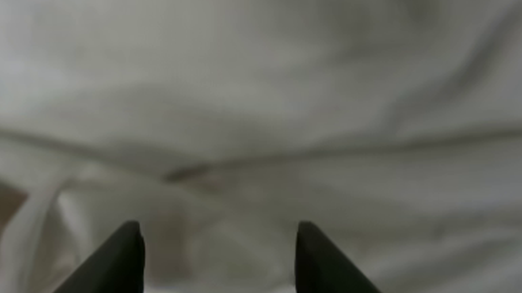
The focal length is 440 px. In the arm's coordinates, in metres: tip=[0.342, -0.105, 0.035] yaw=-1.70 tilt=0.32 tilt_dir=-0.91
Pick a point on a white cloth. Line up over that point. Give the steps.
White cloth: pixel (220, 40)
Where the gripper would land: (188, 163)
Error right in the picture ≈ 0.010 m
Error up in the picture ≈ 0.039 m
Picture right, in the arm's axes = (cos(yaw), sin(yaw)) = (cos(-1.70), sin(-1.70)) = (-0.129, -0.992)
Picture up, in the arm's axes = (-sin(yaw), cos(yaw)) = (0.992, -0.129)
Move = error right · picture right + error up · picture up = 0.010 · (-0.129, -0.992) + 0.039 · (0.992, -0.129) = (0.037, -0.015) m
New position = tip + move = (0.342, -0.105) + (0.037, -0.015) = (0.379, -0.120) m
Length of the move = √(0.037² + (-0.015)²) = 0.040 m
Lined up already (within 0.02 m)? 0.040 ≥ 0.02, so no
